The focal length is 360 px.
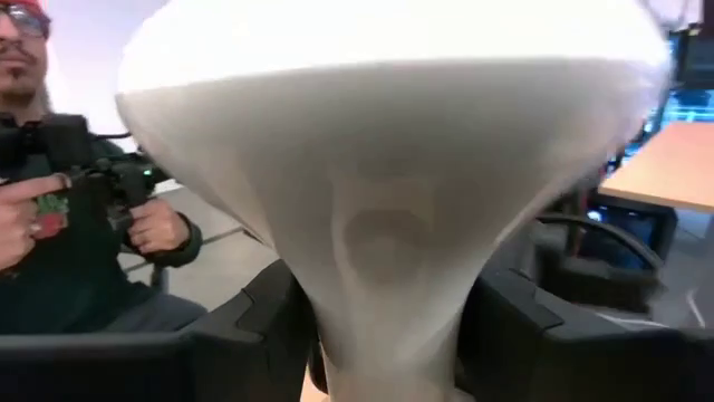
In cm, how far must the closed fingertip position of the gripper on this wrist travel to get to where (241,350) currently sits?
6.4

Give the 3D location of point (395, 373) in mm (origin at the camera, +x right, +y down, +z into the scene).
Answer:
(9, 38, 78)

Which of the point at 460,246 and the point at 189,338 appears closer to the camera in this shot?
the point at 189,338

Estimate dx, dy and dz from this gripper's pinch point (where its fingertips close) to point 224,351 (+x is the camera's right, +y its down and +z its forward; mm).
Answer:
(-27, 1, -64)

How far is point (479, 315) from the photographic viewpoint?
79mm

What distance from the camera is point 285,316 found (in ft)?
0.225

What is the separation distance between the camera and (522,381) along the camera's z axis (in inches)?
2.50

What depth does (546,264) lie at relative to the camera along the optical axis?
0.149m

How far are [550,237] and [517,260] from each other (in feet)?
0.070

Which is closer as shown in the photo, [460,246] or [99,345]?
[99,345]

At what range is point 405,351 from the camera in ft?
0.245

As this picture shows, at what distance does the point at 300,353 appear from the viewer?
81mm

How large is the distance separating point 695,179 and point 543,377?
1917 mm

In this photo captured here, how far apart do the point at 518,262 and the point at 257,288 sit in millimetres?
116

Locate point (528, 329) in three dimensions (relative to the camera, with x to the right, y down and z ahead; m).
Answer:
(0.029, 0.022, 0.061)

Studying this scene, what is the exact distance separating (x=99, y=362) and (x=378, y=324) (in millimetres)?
46

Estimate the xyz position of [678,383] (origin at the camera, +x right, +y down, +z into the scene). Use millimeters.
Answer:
(33, 19, 36)

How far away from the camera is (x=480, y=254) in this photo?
62 millimetres

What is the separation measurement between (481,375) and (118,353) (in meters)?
0.072

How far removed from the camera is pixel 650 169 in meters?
1.575

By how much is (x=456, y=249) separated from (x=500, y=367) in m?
0.030

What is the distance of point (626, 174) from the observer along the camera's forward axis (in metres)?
1.511

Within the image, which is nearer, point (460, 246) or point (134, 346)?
point (134, 346)
